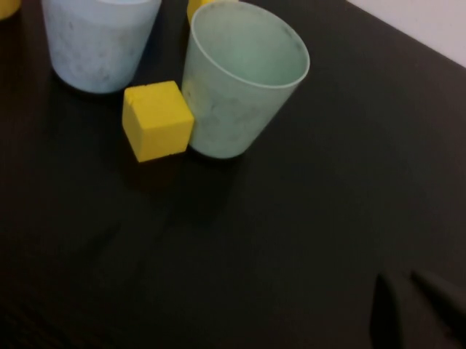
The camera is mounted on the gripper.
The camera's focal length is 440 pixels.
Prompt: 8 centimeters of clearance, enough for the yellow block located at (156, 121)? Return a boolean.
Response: True

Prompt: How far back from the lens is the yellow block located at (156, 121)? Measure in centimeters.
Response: 29.1 centimeters

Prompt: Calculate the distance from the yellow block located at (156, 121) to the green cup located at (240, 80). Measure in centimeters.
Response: 6.5 centimeters

